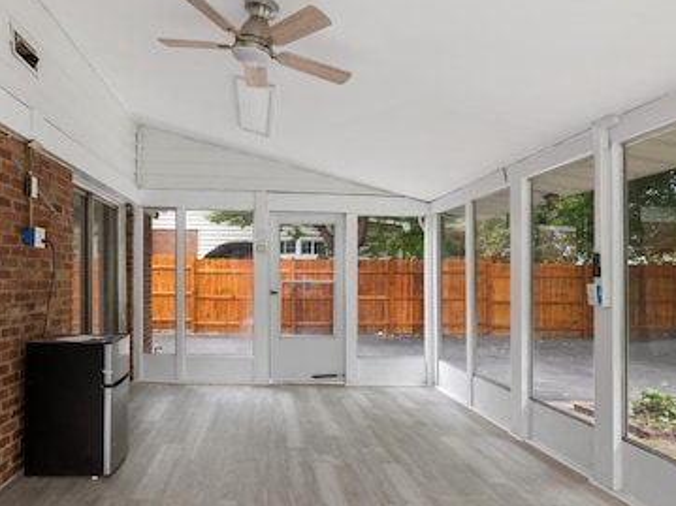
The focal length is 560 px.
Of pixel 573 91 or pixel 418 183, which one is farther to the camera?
pixel 418 183

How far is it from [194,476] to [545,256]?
2.98 meters

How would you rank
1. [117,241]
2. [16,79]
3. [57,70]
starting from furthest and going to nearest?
[117,241] > [57,70] > [16,79]

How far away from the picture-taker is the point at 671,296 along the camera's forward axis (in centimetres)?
322

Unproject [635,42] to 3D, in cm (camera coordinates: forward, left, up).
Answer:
(272, -129, 92)

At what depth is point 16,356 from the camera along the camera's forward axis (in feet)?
10.2

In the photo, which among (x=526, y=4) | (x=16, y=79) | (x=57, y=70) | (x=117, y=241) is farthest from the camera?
(x=117, y=241)

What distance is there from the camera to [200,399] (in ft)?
18.2

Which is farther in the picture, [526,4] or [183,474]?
[183,474]

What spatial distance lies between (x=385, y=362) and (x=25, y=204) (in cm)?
459

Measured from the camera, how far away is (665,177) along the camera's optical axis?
3300mm

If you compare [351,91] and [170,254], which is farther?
[170,254]

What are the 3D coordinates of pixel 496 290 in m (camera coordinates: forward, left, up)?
(5.13, -1.37, -0.35)

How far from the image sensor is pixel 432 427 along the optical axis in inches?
189

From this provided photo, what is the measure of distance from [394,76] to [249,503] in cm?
274

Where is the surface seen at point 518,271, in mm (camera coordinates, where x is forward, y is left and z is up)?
(4619, -1397, -164)

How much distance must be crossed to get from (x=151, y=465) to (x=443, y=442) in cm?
221

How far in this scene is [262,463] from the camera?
11.9 feet

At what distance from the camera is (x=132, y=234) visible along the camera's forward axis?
21.0 ft

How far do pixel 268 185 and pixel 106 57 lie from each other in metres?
2.57

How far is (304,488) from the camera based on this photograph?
3231 millimetres

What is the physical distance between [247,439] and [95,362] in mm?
1522

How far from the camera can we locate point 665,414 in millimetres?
3237
